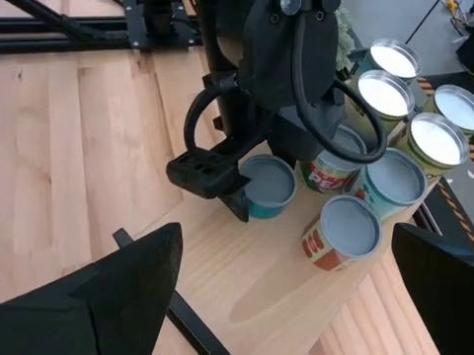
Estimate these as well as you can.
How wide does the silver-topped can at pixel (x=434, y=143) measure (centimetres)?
Approx. 6.4 cm.
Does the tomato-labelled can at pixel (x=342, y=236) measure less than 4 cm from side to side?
No.
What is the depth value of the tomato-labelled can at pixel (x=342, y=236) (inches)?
Approx. 12.1 in.
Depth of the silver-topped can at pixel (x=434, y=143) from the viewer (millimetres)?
Approx. 332 mm.
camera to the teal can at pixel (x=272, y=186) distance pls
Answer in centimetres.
Approx. 34.8 cm.
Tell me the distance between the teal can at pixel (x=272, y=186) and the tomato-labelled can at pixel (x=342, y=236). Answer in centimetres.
Approx. 9.1 cm.
